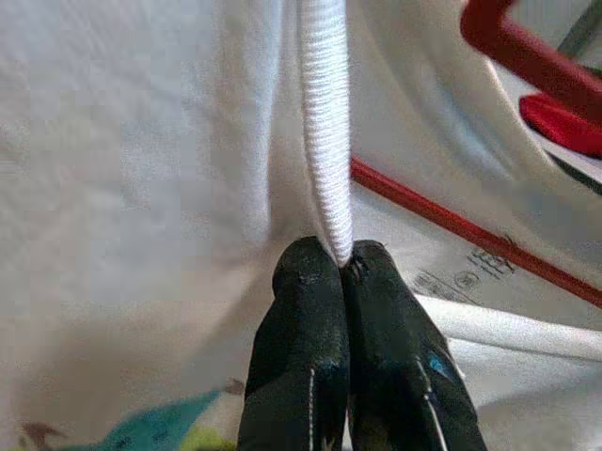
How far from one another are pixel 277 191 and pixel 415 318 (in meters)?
0.038

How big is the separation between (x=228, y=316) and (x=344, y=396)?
45mm

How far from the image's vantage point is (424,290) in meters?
0.109

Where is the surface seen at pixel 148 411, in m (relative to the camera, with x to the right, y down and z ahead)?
(-0.049, 0.059, 0.122)

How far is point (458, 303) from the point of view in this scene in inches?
4.12

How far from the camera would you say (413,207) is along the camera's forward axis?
102 mm

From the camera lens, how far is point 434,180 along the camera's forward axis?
99mm

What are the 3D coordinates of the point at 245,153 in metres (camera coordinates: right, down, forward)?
(-0.012, -0.015, 0.080)

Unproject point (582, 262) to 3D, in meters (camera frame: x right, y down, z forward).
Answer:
(0.078, 0.010, 0.106)

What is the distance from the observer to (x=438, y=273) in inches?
4.24

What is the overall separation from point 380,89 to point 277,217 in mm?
37

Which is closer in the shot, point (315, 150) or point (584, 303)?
point (315, 150)

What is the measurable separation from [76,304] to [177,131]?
2.38 inches

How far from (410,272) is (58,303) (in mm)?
98

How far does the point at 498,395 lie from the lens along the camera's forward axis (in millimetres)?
119

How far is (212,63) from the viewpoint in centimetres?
7.2

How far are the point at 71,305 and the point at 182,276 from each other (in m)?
0.034

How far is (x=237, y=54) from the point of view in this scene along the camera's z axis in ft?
0.231

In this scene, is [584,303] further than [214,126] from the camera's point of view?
Yes

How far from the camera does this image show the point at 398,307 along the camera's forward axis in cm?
6.5

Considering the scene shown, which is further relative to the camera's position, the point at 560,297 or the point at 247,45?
the point at 560,297
